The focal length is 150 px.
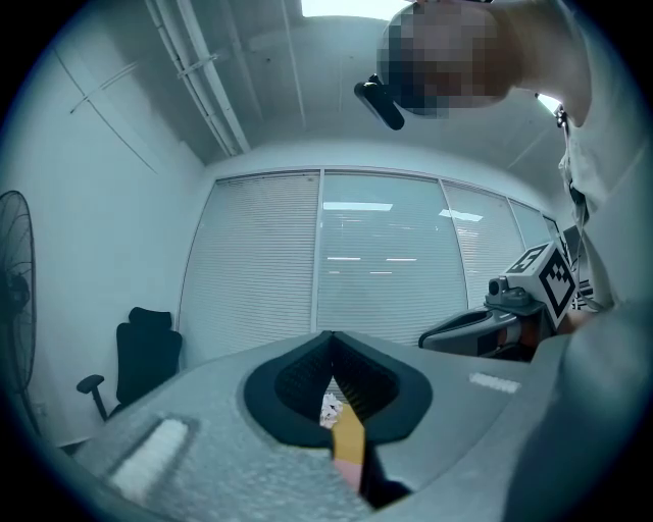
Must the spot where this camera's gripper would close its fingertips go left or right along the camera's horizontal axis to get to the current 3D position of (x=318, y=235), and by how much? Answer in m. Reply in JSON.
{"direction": "left", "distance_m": 0.069}

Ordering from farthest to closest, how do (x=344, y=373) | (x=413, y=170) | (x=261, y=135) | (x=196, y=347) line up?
(x=261, y=135) > (x=413, y=170) > (x=196, y=347) > (x=344, y=373)

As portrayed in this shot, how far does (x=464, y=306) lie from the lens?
33.48 inches

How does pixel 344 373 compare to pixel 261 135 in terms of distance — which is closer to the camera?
pixel 344 373

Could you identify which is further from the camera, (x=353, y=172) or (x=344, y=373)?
(x=353, y=172)

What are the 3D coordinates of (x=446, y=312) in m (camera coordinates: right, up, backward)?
(0.796, -0.362, -0.852)

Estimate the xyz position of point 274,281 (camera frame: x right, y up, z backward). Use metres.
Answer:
(-0.346, -0.152, -0.972)

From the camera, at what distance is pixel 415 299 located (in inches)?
35.20

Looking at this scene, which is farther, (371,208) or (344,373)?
(371,208)

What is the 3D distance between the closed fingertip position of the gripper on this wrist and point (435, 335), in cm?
12.3

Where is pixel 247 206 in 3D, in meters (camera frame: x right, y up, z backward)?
(-0.668, 0.437, -1.160)

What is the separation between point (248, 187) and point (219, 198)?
30.5 centimetres

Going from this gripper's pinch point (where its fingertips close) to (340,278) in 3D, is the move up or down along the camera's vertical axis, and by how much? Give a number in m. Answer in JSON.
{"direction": "down", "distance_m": 0.073}

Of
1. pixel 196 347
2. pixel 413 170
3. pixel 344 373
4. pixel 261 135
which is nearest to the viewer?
pixel 344 373

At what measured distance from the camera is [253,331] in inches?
34.77

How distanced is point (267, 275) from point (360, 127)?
1.784m

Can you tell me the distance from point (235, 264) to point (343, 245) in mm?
789

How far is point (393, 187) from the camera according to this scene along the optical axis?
3.752ft

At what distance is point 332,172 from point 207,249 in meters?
1.219

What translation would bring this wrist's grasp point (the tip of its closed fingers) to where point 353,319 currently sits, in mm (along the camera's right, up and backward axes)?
(147, -314, -772)

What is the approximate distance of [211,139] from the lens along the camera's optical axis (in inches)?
52.20

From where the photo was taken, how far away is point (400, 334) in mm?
838

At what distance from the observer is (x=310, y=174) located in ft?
3.993

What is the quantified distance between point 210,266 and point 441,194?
200.6 centimetres

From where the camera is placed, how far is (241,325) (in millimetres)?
896

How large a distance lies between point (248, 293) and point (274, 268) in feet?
0.816

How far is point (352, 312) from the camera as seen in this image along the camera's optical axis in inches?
35.22
